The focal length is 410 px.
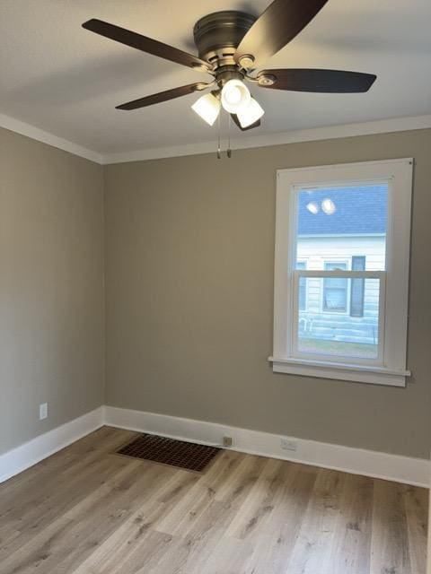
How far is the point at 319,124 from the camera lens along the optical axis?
2.83m

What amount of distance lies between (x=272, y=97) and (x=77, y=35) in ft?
3.64

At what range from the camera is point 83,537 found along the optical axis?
2.20 meters

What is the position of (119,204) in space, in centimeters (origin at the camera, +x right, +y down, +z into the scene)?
(-85, -74, 362)

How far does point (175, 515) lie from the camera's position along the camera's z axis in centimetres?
241

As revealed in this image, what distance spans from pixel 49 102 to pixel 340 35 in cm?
169

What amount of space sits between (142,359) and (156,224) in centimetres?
118

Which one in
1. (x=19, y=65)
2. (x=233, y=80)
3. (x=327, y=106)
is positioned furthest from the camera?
(x=327, y=106)

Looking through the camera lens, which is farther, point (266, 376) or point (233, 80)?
point (266, 376)

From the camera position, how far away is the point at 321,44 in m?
1.80

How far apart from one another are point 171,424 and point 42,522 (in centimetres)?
131

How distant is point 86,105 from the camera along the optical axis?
8.15 ft

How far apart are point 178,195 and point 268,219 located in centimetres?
80

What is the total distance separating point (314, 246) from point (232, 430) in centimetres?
159

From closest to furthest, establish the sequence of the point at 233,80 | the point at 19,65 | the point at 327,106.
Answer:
the point at 233,80 < the point at 19,65 < the point at 327,106

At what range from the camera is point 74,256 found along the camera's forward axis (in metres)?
3.36

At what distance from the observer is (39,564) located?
1995mm

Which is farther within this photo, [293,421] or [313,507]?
[293,421]

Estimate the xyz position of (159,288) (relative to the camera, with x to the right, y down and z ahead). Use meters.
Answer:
(-0.48, 0.01, 3.49)

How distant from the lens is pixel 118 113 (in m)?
2.63

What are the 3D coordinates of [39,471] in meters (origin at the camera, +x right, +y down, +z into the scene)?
(-1.25, 1.31, 2.89)

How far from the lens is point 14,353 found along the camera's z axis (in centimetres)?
286
